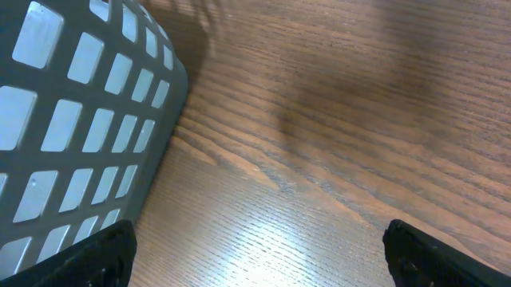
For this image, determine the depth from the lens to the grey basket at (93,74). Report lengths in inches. 4.8 inches, roughly.
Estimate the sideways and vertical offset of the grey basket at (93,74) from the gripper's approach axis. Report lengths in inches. Move 3.0 inches left and 1.9 inches up.
